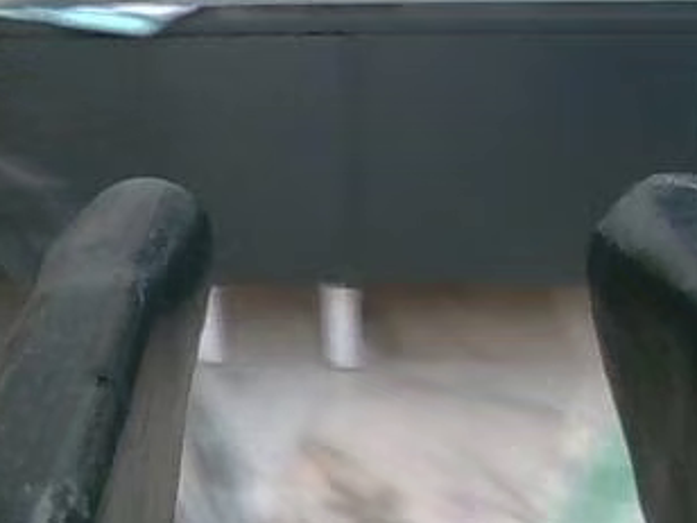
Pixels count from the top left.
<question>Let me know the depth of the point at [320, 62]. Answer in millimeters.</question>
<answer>about 873 millimeters</answer>
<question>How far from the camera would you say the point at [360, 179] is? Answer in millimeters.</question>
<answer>about 947 millimeters</answer>
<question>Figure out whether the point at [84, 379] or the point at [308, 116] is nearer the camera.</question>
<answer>the point at [84, 379]</answer>
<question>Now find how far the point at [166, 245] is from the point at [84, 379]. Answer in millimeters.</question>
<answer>about 24 millimeters</answer>
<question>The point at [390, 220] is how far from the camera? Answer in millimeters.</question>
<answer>about 975 millimeters</answer>
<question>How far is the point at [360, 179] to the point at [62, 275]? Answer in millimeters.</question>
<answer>about 874 millimeters</answer>
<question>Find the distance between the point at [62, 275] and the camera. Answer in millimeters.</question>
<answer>about 78 millimeters</answer>
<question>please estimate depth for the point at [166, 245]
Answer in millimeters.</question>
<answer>about 87 millimeters</answer>
